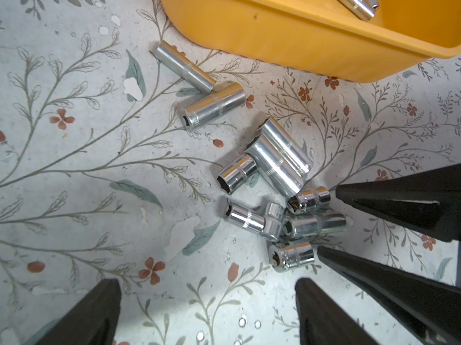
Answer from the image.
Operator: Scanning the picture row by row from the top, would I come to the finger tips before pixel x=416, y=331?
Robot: Yes.
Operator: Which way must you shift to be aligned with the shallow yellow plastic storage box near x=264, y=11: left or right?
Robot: Right.
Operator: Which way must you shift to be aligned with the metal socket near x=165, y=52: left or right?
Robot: Left.
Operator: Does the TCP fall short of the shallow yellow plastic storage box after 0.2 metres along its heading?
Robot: No.
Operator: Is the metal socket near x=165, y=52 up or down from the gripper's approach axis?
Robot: Up.
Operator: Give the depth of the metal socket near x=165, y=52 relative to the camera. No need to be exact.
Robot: 0.16 metres.
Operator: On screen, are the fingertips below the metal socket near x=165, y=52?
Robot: Yes.
